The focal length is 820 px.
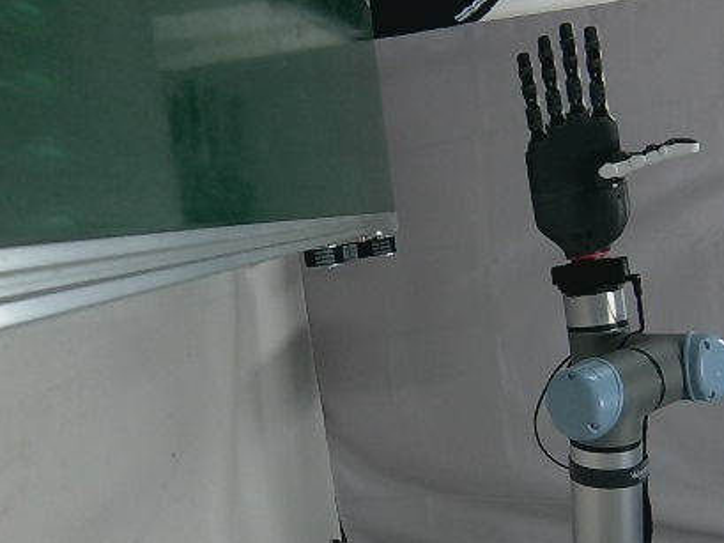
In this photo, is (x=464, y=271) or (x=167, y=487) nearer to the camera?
(x=167, y=487)

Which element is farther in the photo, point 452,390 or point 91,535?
point 452,390

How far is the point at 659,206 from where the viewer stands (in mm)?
1242

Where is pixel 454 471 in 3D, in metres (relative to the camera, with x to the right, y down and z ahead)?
(0.153, 0.333, 1.337)

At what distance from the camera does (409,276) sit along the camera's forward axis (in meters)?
1.311

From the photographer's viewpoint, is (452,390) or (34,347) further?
(452,390)

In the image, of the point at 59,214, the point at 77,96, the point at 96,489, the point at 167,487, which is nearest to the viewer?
the point at 59,214

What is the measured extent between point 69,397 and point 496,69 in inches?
34.39

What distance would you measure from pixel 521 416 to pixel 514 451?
0.062 metres

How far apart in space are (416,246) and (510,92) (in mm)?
276

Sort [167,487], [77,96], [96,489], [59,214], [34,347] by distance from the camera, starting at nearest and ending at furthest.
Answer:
[59,214] < [77,96] < [34,347] < [96,489] < [167,487]

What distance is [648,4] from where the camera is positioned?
47.89 inches

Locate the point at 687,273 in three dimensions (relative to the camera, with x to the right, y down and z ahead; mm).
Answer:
(507, 2, 1245)

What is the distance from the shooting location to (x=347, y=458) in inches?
53.68

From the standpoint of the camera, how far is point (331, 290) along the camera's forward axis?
4.370 feet

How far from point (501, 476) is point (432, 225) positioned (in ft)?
1.412

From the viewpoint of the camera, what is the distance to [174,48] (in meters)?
0.339

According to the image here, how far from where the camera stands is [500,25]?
124.6cm

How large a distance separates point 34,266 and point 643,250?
116.2 cm

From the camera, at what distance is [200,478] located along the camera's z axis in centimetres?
81.1

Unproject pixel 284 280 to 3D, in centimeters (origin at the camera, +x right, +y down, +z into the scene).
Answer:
(-11.5, 1.4, 122.3)

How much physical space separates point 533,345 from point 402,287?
23.0 cm

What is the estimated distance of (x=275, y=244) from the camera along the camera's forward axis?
450 mm
